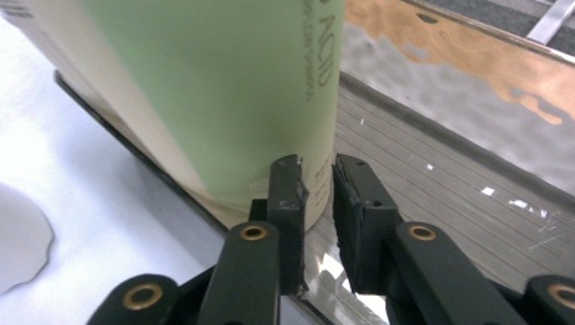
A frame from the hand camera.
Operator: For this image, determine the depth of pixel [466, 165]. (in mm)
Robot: About 197 millimetres from the camera.
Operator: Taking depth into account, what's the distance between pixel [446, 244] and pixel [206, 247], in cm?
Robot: Around 14.9 centimetres, point to point.
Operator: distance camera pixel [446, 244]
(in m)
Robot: Pixel [446, 244] sits about 0.065 metres away.
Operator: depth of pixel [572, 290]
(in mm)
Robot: 56 millimetres.
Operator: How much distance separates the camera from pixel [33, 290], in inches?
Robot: Around 7.2 inches.
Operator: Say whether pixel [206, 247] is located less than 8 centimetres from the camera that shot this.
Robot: No
